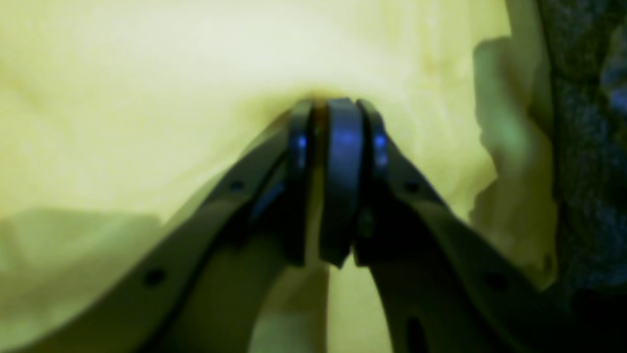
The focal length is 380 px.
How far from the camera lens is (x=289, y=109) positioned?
11.8 cm

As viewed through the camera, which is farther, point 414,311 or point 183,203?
point 183,203

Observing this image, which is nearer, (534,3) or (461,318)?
(461,318)

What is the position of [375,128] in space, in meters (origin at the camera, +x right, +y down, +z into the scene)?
(0.015, -0.012, 0.093)

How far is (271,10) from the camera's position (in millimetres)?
111

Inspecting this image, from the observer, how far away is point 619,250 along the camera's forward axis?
0.139m

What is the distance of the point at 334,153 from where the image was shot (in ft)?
0.294

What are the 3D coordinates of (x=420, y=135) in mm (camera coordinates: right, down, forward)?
(39, -15, 135)

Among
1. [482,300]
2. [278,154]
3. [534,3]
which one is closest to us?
[482,300]

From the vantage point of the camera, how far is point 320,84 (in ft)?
0.392

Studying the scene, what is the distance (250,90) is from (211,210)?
49 millimetres

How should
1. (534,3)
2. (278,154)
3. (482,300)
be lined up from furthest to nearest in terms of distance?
(534,3)
(278,154)
(482,300)

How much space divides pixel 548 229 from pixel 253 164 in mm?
132

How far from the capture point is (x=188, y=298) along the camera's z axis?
60mm

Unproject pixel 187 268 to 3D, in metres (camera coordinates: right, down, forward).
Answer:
(-0.020, 0.015, 0.064)

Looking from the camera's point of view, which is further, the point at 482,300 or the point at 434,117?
the point at 434,117

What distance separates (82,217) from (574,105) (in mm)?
168

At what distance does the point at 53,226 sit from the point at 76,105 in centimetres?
3.3

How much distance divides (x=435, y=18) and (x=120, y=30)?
0.323 feet

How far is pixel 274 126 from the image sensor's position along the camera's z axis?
0.117m

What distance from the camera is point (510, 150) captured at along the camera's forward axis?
14.7cm

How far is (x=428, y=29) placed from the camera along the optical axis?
0.128m

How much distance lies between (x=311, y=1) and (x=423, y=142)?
0.204 feet
